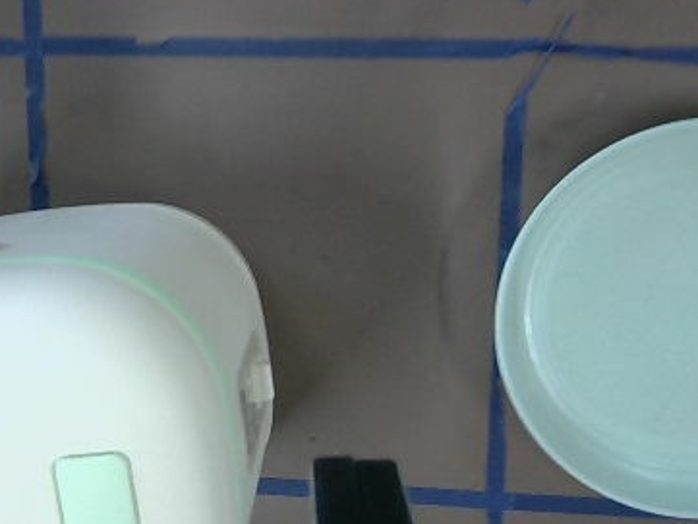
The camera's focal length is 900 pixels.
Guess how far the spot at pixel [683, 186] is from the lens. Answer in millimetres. The spot at pixel [683, 186] sits about 409 mm away.
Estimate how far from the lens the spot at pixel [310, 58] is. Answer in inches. I'd say 16.3 in.
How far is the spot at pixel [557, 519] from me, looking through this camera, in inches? Estimated at 19.0 in.
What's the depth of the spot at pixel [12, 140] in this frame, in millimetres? Somewhere near 435 mm.
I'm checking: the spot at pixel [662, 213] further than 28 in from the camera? No.
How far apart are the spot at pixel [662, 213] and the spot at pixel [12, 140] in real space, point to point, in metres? I'd say 0.311 m.
